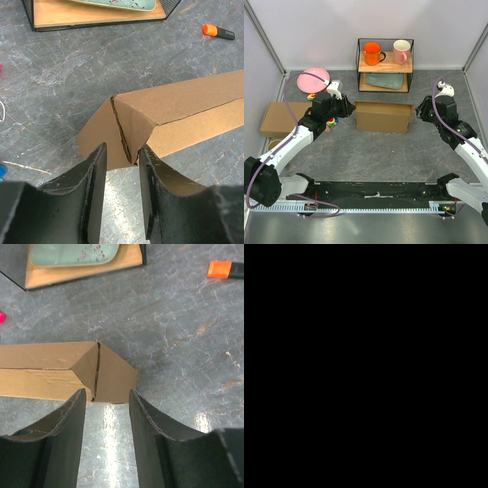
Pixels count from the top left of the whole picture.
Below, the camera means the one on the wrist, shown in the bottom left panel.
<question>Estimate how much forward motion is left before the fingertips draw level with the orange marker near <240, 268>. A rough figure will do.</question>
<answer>0.25 m</answer>
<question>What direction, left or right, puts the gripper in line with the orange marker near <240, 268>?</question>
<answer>right</answer>
